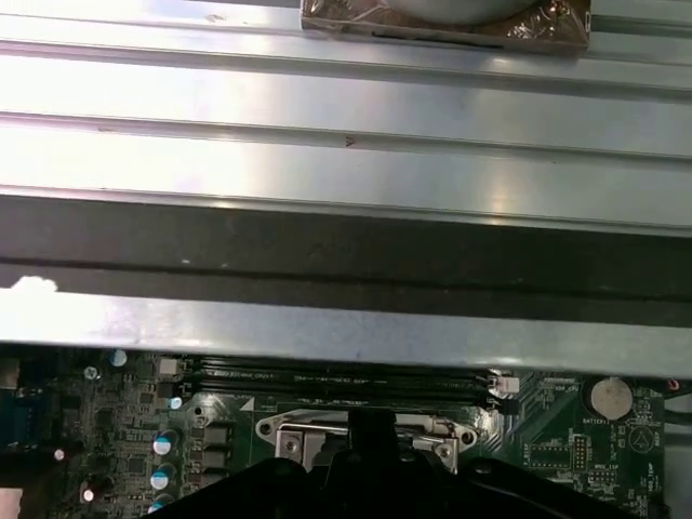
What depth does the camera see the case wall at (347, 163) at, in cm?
23.5 cm.
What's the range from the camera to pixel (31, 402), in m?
0.193 m.
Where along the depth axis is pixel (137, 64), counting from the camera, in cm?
23.3 cm.
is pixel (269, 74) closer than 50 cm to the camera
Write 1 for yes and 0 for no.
1
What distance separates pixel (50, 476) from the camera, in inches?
7.2 in.
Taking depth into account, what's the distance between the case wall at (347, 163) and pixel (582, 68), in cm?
14.4 cm.
